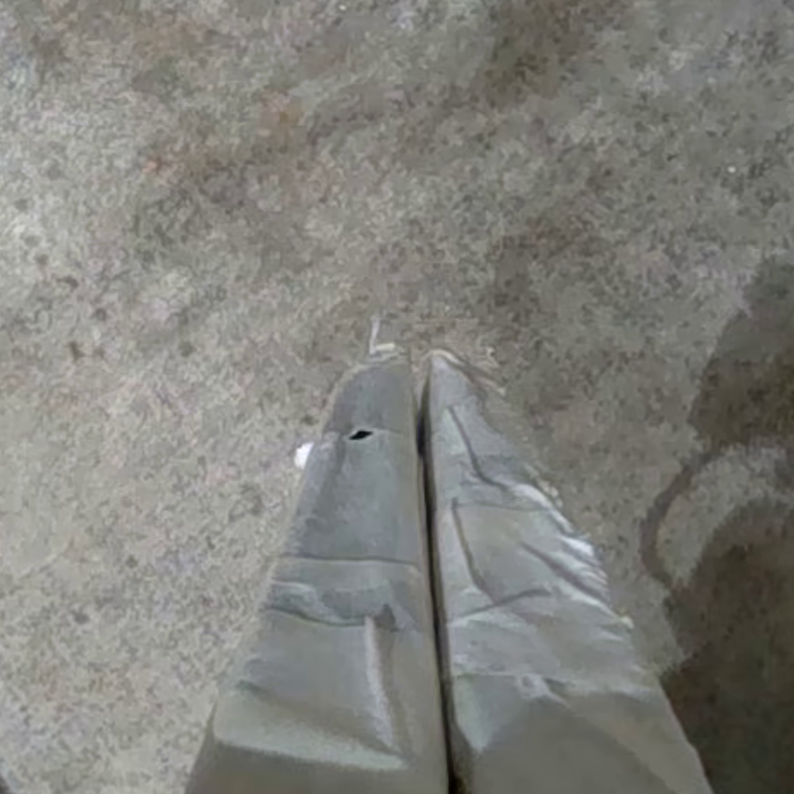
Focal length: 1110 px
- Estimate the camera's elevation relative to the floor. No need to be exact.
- 52 centimetres
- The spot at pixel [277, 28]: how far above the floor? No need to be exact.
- 0 centimetres
